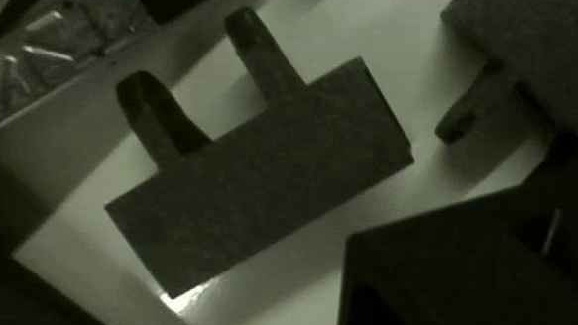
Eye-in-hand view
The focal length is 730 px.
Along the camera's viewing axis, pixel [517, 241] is 13.9 cm out.
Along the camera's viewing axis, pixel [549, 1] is 17.6 cm out.
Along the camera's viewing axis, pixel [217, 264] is 19.9 cm out.
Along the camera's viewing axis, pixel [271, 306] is 23.8 cm out.
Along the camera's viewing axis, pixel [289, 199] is 19.4 cm out.
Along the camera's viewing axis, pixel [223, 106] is 22.8 cm out.
